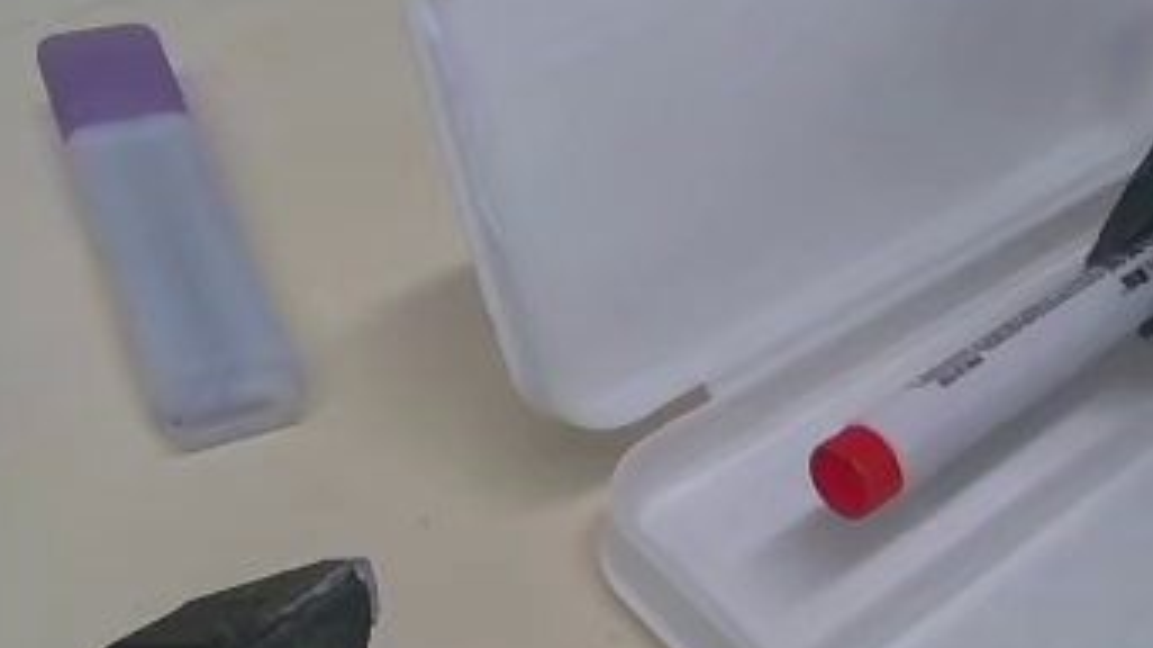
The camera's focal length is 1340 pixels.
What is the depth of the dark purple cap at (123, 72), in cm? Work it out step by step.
Real size ≈ 2.3 cm
Edges: (50, 87), (165, 64)
Apparent size = √((165 - 50)² + (87 - 64)²) = 117 px
Distance from the camera = focal length × real size / apparent size = 1340 × 2.3 / 117 = 26.3 cm
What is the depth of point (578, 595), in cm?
22.2
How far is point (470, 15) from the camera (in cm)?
18.4
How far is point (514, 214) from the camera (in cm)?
19.9
